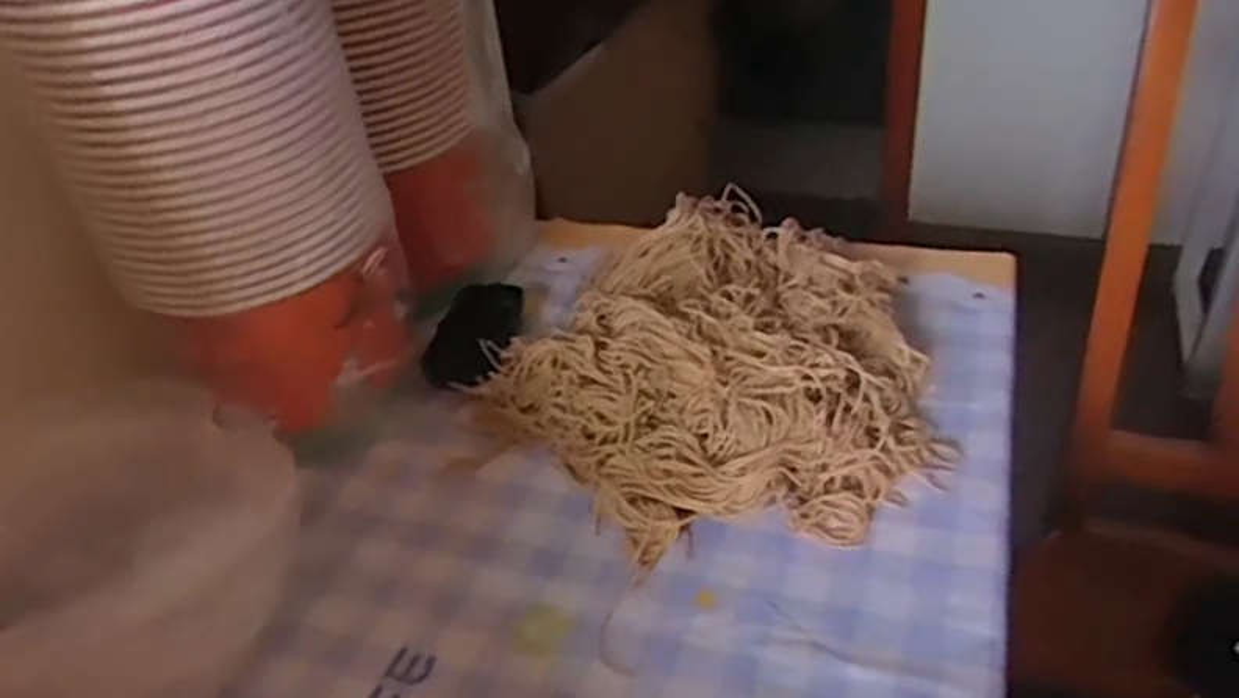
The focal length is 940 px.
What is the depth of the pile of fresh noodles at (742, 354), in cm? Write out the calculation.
Endpoints: (600, 517), (887, 267)
Physical span ≈ 24.0 cm
Span in pixels = sqrt((887 - 600)^2 + (517 - 267)^2) = 381 px
Depth = focal length * physical span / span in pixels = 940 * 24.0 / 381 = 59.2 cm
